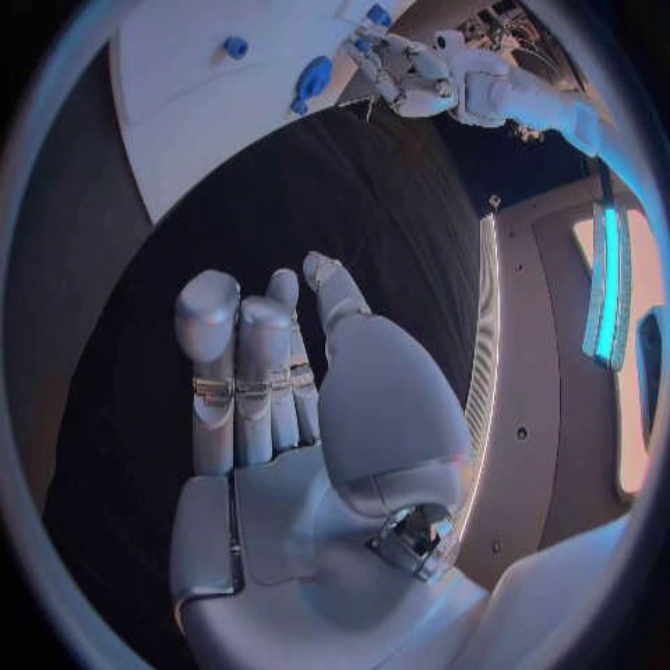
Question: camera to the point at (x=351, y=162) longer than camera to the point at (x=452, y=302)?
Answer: No.

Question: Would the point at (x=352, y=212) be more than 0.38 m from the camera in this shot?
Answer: Yes.

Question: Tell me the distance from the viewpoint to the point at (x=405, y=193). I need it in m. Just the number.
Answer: 1.02

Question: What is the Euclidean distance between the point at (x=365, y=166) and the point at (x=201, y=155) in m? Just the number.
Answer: 0.95

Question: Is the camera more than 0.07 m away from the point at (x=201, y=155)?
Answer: Yes.

